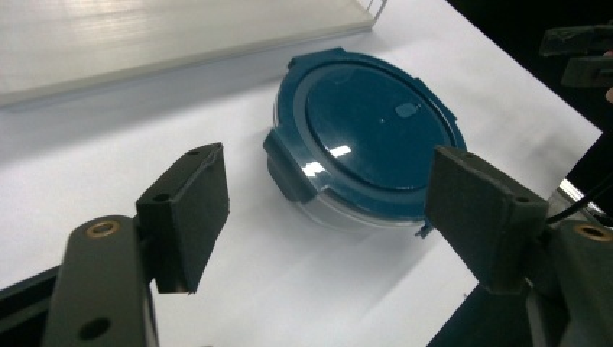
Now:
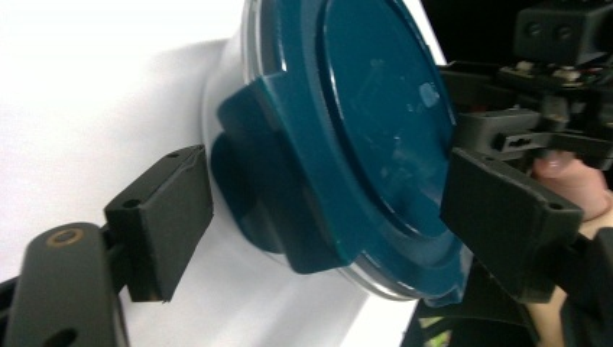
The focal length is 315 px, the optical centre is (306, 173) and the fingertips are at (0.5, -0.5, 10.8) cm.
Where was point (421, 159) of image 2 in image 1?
[390, 149]
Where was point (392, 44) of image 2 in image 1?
[368, 92]
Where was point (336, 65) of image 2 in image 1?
[317, 115]
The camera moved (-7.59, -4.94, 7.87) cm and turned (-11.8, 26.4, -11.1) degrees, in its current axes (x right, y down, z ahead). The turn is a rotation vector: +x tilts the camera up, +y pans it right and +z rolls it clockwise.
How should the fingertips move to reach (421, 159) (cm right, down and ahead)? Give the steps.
Match in image 1: (390, 149)
Lens distortion: small
Without the rotation = (390, 149) rotated by (11.8, -26.4, 11.1) degrees = (253, 85)
Shift in x = 253 - 421 = -168 px
Pixels from centre = 253 - 306 = -53 px
Depth = (focal length * move right - pixels from centre * move ahead) / shift = (315 * (-7.59) - (-53) * 7.87) / (-168) = (-2390.85 - (-417.11)) / (-168) = -1973.74 / (-168) = 11.7 cm
Right of the camera = (x - centre x) * depth / focal length = (421 - 306) * 11.7 / 315 = 4.3 cm
Down from the camera = (y - centre y) * depth / focal length = (159 - 173) * 11.7 / 315 = -0.5 cm
From the fingertips = (right, down, depth) - fingertips = (4.3, -0.5, 11.7) - (0.5, -0.5, 10.8) = (3.8, 0.0, 0.9) cm
Between the fingers? maybe
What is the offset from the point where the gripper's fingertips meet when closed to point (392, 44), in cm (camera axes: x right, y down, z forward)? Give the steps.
Match in image 1: (368, 92)
Lens distortion: small
Without the rotation = (368, 92) rotated by (11.8, -26.4, 11.1) degrees = (242, 17)
Shift in x = 242 - 392 = -150 px
Pixels from centre = 242 - 306 = -64 px
Depth = (focal length * move right - pixels from centre * move ahead) / shift = (315 * (-7.59) - (-64) * 7.87) / (-150) = (-2390.85 - (-503.68)) / (-150) = -1887.17 / (-150) = 12.6 cm
Right of the camera = (x - centre x) * depth / focal length = (392 - 306) * 12.6 / 315 = 3.4 cm
Down from the camera = (y - centre y) * depth / focal length = (44 - 173) * 12.6 / 315 = -5.2 cm
From the fingertips = (right, down, depth) - fingertips = (3.4, -5.2, 12.6) - (0.5, -0.5, 10.8) = (2.9, -4.7, 1.8) cm
Between the fingers? no
